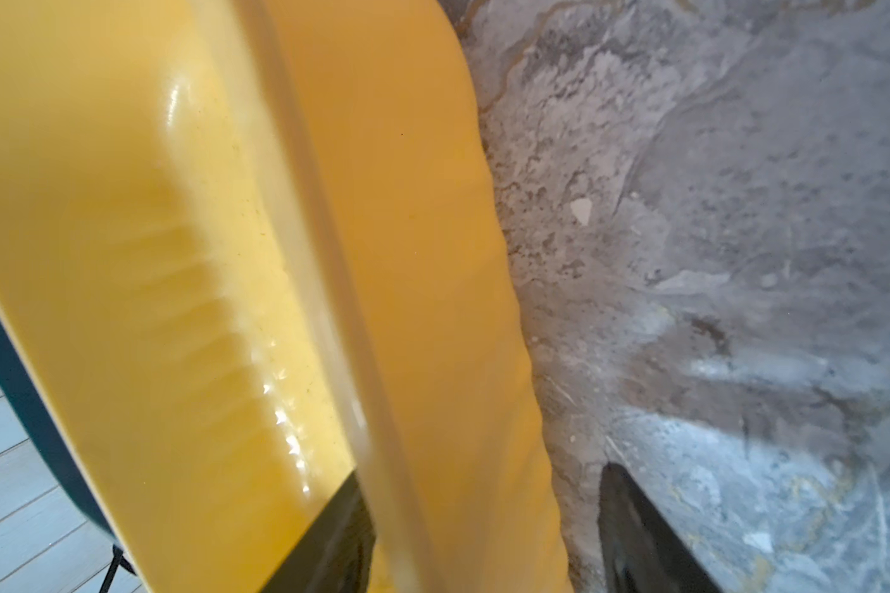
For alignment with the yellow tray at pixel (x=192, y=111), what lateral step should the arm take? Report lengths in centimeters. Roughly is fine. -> Roughly 11 centimeters to the left for the yellow tray at pixel (x=192, y=111).
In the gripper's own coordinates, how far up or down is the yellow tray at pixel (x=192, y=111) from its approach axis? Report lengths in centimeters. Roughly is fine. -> The TCP, moving up or down in the gripper's frame to center on the yellow tray at pixel (x=192, y=111), needs to go 6 centimeters up.
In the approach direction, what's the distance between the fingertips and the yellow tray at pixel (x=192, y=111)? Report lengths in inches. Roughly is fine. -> 3 inches forward.
